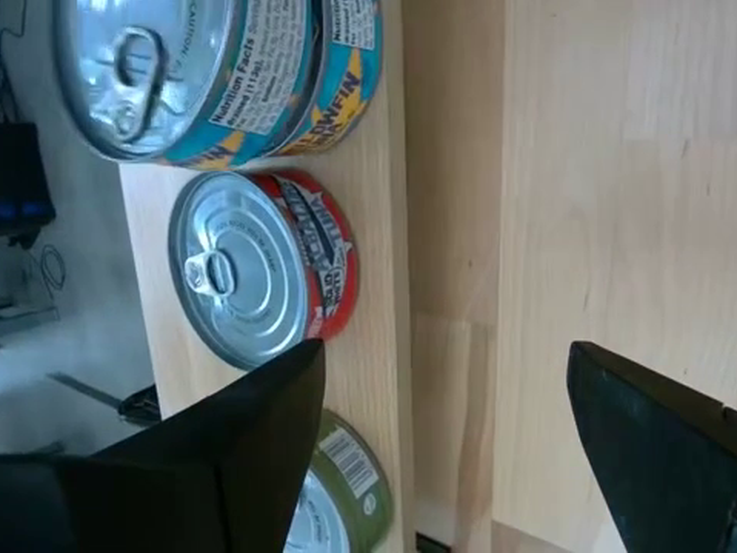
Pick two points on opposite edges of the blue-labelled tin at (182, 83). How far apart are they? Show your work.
Real size: about 7.9 cm
Endpoints: (60, 83), (306, 83)
Size in the image = 306 - 60 = 246 px
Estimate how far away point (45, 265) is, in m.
2.480
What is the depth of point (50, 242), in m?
2.402
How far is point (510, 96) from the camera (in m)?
0.199
